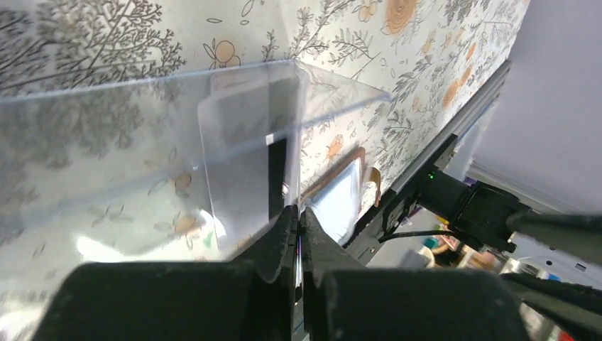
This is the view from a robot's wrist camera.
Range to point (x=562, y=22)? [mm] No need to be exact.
484 mm
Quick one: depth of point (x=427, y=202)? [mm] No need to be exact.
466 mm
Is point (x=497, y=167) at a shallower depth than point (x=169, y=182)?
no
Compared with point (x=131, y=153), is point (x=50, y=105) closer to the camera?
yes
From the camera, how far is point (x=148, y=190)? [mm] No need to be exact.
143 mm
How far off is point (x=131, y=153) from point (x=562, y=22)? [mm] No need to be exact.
648 mm
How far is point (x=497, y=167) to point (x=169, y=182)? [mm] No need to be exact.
812 mm
